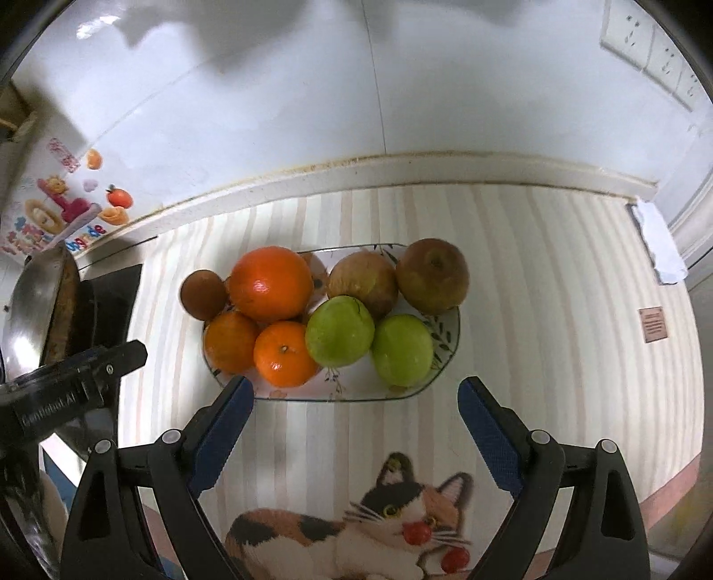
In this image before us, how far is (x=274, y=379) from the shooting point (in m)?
0.230

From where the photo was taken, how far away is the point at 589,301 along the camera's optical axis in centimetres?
24.6

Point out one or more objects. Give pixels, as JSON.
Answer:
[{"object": "fruit-crowded plate", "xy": [446, 366]}]

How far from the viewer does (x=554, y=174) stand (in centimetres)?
29.4

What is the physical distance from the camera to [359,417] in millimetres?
252

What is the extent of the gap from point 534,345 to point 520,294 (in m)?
0.060

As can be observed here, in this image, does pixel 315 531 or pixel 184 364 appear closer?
pixel 315 531

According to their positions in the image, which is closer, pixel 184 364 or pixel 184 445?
pixel 184 445

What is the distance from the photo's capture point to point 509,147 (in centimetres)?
28.3

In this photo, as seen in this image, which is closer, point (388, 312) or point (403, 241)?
point (388, 312)

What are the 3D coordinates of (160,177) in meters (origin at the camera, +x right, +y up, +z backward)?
(-0.293, 0.189, -0.309)

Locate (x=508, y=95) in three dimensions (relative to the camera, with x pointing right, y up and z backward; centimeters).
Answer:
(17.5, 23.4, -20.9)

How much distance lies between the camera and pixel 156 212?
378mm

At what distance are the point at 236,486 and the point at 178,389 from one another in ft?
0.474

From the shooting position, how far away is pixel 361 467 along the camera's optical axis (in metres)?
0.232

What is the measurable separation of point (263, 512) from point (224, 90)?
1.512ft

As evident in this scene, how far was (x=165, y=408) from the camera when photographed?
286 mm

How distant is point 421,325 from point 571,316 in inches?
7.75
